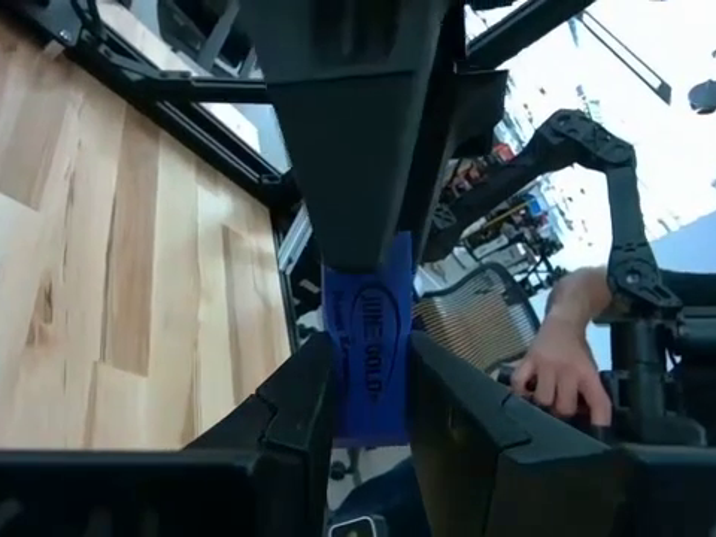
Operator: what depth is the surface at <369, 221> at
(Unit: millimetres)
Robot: 93 millimetres.
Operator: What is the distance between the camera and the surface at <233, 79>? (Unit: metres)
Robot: 0.512 metres.
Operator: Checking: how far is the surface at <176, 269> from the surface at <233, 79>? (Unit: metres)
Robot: 0.222 metres.
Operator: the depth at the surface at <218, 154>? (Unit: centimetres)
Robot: 57.3 centimetres.
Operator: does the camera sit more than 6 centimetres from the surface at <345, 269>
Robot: Yes.
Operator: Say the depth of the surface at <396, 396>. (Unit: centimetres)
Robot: 9.7 centimetres.
